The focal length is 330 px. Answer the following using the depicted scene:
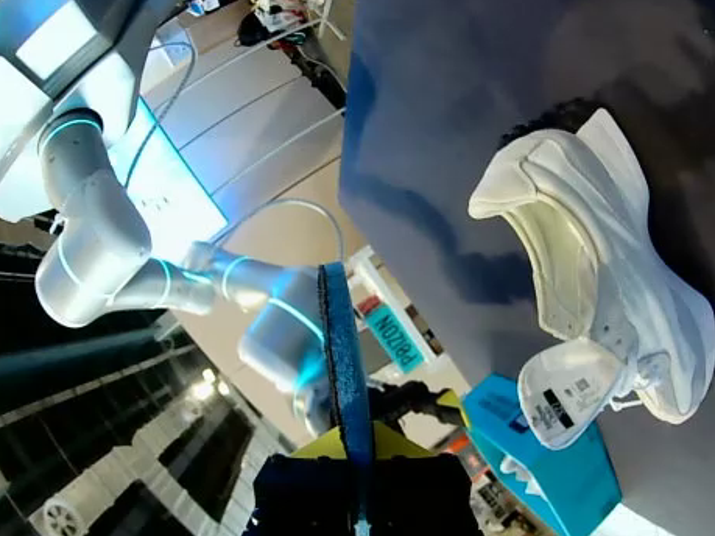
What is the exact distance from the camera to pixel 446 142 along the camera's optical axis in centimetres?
37.5

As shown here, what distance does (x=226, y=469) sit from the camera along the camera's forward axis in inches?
197.07

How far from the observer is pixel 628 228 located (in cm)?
15.8

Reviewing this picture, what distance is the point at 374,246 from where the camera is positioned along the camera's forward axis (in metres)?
1.022

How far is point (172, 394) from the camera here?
487.0cm

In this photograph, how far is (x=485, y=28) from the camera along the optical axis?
0.207 meters

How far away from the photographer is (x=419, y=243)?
0.676 m

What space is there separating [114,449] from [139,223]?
4984mm

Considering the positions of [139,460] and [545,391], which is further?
[139,460]

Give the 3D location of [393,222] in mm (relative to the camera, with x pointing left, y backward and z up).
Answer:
(-80, -733, 104)

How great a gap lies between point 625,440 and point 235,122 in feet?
8.663

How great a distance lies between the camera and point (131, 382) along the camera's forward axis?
13.811 ft

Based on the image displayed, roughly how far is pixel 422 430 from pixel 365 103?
102.11 inches

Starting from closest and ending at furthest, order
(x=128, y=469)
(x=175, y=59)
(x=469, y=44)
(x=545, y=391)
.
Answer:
(x=545, y=391) < (x=469, y=44) < (x=175, y=59) < (x=128, y=469)

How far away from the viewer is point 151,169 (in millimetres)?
1533

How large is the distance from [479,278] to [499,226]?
156 millimetres

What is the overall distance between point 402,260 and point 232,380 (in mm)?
1805

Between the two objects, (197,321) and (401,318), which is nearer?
(401,318)

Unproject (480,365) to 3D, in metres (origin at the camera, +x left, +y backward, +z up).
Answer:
(-0.321, -0.788, -0.249)

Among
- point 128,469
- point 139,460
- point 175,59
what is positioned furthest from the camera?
point 139,460

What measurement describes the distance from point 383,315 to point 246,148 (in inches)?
59.83

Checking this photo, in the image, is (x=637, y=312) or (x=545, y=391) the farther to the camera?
(x=545, y=391)

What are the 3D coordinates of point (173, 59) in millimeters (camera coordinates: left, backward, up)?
(1517, -2024, 1769)
